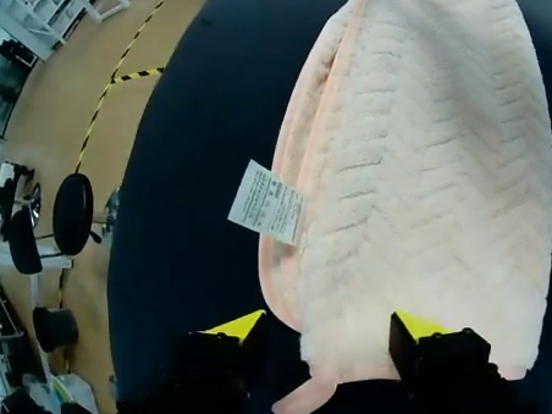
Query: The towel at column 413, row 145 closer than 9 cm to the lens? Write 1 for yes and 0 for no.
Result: 0
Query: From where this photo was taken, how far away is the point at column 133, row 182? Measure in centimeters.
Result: 19.6 cm
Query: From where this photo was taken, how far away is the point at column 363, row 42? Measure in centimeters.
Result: 16.5 cm
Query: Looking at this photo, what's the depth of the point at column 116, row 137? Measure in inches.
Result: 44.3 in
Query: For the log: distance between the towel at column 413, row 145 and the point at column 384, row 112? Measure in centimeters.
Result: 3.0 cm
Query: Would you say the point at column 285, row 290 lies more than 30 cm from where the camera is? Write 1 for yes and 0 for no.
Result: 0
